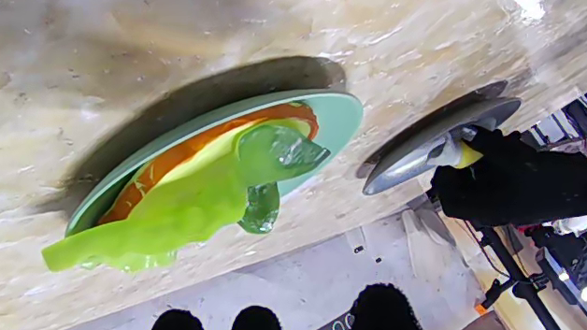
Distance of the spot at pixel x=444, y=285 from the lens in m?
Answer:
1.105m
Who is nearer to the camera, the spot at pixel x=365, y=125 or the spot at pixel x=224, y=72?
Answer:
The spot at pixel x=224, y=72
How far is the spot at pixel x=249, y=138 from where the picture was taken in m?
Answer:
0.244m
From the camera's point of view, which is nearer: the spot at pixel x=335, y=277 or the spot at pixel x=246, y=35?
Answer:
The spot at pixel x=246, y=35
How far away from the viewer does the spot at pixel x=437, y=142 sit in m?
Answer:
0.495m
